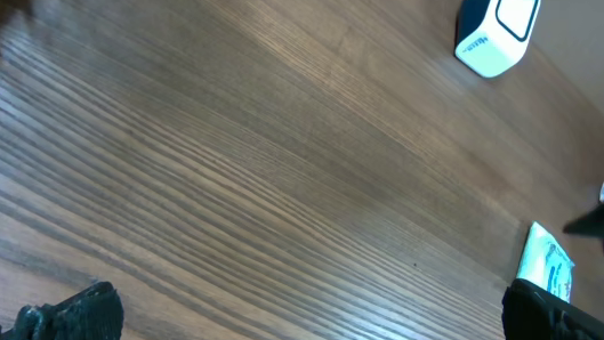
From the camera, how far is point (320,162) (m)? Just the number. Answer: 0.352
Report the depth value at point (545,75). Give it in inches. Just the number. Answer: 25.8
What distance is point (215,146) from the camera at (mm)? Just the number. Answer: 304
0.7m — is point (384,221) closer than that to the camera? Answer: yep
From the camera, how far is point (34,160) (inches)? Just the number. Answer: 9.5
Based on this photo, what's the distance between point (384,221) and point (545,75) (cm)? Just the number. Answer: 50.8
